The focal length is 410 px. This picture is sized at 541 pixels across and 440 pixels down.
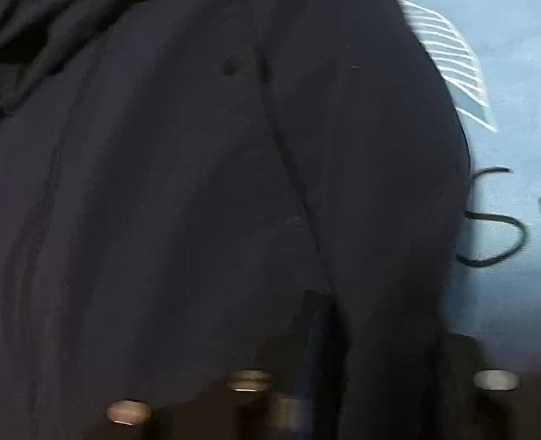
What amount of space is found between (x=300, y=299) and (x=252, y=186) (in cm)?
4.6

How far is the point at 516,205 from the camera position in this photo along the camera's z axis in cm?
10.4

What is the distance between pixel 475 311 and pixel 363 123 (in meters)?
0.067

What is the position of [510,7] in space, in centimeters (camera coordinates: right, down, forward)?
(9.0, -8.5, 12.6)

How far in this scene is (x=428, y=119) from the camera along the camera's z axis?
0.118 metres

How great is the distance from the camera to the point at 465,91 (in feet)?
0.405

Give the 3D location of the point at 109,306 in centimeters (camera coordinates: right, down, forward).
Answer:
(-7.2, 3.7, 16.8)

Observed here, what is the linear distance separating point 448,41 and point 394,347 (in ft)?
0.369

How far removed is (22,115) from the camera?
342mm

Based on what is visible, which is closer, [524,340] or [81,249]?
[524,340]

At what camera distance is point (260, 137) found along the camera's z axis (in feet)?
0.512

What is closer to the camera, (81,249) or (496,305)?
(496,305)

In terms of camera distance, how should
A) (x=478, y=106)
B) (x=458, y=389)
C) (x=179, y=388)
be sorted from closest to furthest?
1. (x=458, y=389)
2. (x=478, y=106)
3. (x=179, y=388)

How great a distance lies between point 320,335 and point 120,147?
15.4 cm

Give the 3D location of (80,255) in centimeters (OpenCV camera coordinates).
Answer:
(-9.5, 1.8, 18.8)

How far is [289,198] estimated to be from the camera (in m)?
0.140

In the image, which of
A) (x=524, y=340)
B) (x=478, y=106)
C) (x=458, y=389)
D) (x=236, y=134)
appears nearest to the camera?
(x=458, y=389)

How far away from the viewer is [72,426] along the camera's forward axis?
0.530ft

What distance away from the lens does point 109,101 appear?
237mm

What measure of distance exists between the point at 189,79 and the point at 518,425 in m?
0.195

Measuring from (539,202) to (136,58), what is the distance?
240 millimetres

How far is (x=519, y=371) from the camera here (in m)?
0.096

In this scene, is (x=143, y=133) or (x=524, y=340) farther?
(x=143, y=133)
